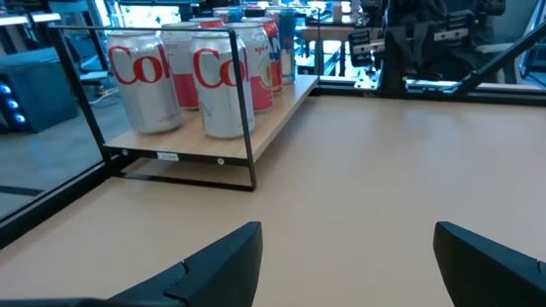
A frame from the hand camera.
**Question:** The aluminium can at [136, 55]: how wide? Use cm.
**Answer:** Best guess: 6.2 centimeters.

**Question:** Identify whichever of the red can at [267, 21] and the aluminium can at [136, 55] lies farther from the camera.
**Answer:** The red can, it's more distant.

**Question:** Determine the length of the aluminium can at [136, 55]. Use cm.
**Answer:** It's about 12.1 centimeters long.

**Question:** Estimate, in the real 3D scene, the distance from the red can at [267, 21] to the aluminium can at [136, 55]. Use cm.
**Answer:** The distance is about 20.1 centimeters.

